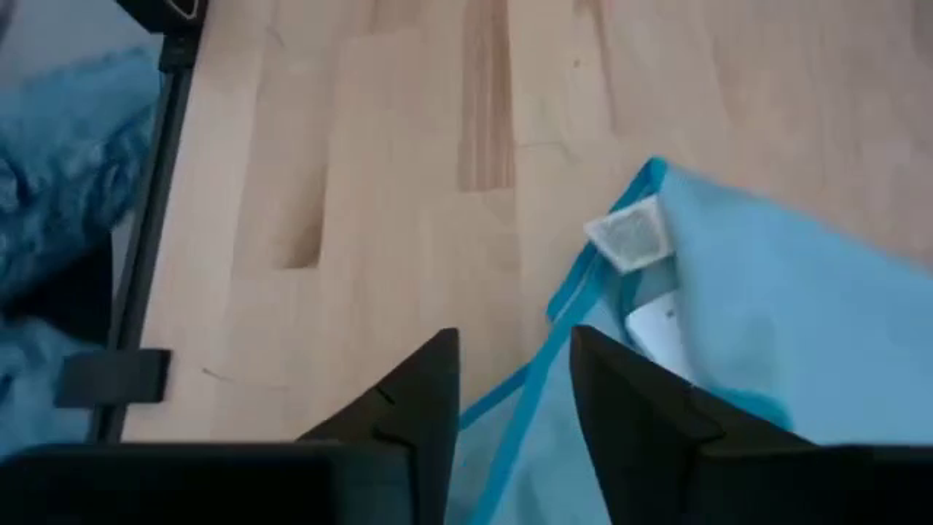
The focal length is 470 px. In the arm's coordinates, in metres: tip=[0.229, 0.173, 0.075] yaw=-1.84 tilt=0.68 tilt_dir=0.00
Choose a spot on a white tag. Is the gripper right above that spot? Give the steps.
White tag: pixel (627, 234)
Going straight down, the gripper lands at: (535, 366)
Offset right in the image: about 0.036 m
Offset up in the image: about 0.049 m
Image right, in the arm's axes = (cos(yaw), sin(yaw)) = (cos(-1.84), sin(-1.84)) = (-0.266, -0.964)
Image up, in the arm's axes = (-sin(yaw), cos(yaw)) = (0.964, -0.266)
Move = offset right * image right + offset up * image up = 0.036 * (-0.266, -0.964) + 0.049 * (0.964, -0.266) = (0.038, -0.048) m
Target = tip + move = (0.229, 0.173) + (0.038, -0.048) = (0.267, 0.125) m
Distance to move = sqrt(0.038^2 + (-0.048)^2) = 0.061 m
Lined up (within 0.02 m)? 0.061 >= 0.02, so no
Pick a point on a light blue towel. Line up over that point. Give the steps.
Light blue towel: pixel (808, 330)
Going straight down, the gripper lands at: (535, 366)
Offset right in the image: about 0.095 m
Offset up in the image: about 0.012 m
Image right, in the arm's axes = (cos(yaw), sin(yaw)) = (cos(-1.84), sin(-1.84)) = (-0.266, -0.964)
Image up, in the arm's axes = (-sin(yaw), cos(yaw)) = (0.964, -0.266)
Move = offset right * image right + offset up * image up = 0.095 * (-0.266, -0.964) + 0.012 * (0.964, -0.266) = (-0.014, -0.095) m
Target = tip + move = (0.229, 0.173) + (-0.014, -0.095) = (0.215, 0.078) m
Distance to move = sqrt((-0.014)^2 + (-0.095)^2) = 0.096 m
Already lined up (within 0.02 m)? 0.096 >= 0.02, so no
